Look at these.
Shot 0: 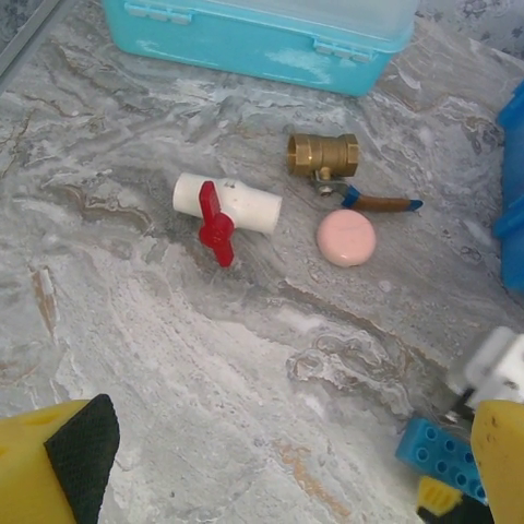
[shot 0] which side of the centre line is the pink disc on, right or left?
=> Right
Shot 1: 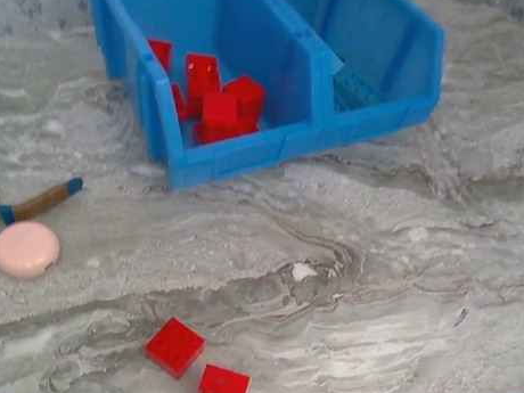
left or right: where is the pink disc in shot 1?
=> Left
